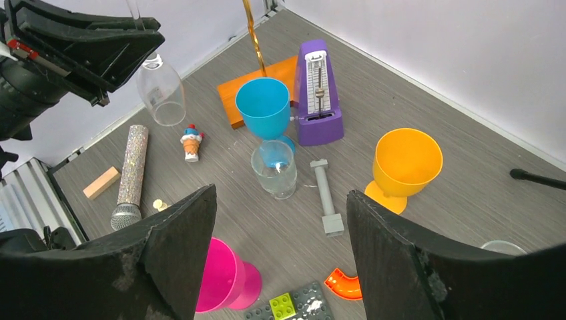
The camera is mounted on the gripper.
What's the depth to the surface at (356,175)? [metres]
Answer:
The camera is 0.547 metres from the surface at (356,175).
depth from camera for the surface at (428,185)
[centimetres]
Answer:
I'd estimate 52.1 centimetres.
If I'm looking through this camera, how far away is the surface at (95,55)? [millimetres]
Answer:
About 293 millimetres.
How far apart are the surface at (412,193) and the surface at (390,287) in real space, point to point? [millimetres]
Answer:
331 millimetres
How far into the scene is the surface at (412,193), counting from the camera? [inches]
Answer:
That's 15.2 inches.
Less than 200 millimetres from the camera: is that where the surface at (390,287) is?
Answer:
Yes
